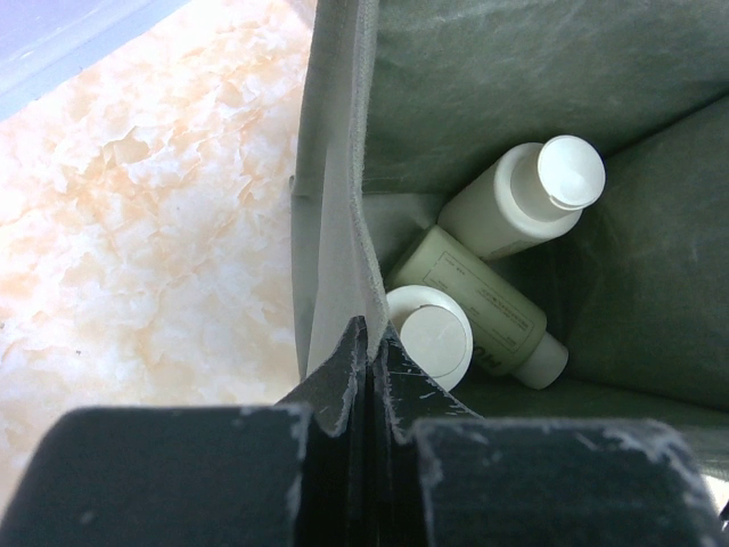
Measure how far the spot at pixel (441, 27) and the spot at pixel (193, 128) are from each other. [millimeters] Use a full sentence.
The actual distance between the spot at pixel (441, 27) and the spot at pixel (193, 128) is close to 281 millimetres.
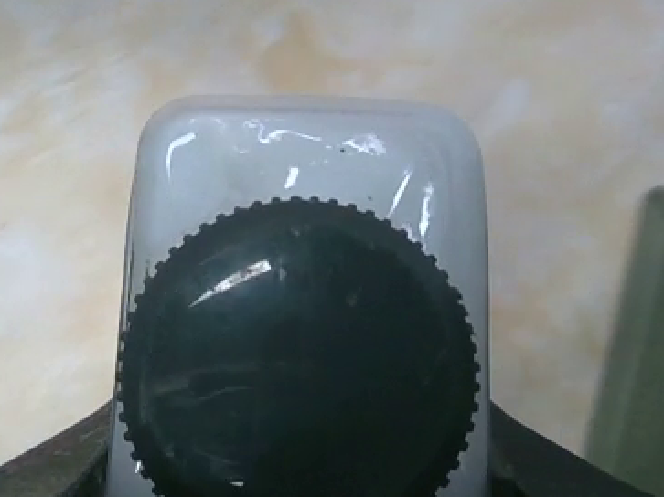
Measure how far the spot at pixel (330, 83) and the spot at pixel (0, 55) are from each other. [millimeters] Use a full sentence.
The actual distance between the spot at pixel (330, 83) and the spot at pixel (0, 55) is close to 116 millimetres.
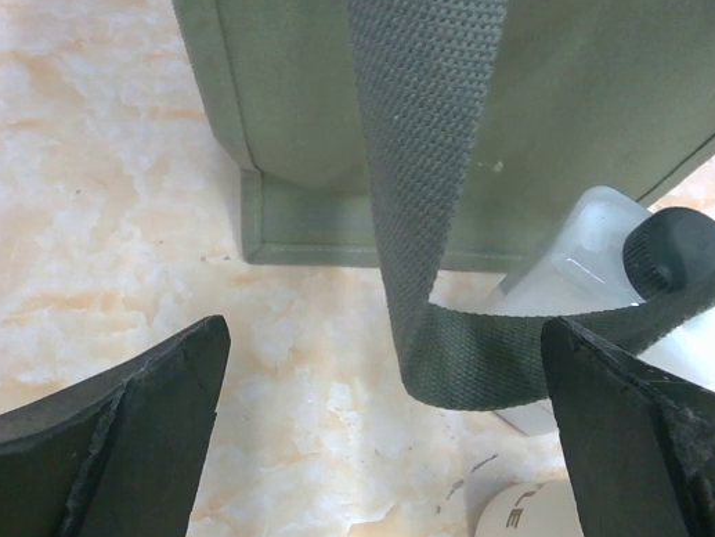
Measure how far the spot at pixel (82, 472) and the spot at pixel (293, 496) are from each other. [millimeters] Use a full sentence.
The actual distance between the spot at pixel (82, 472) and the spot at pixel (293, 496) is close to 227 millimetres.
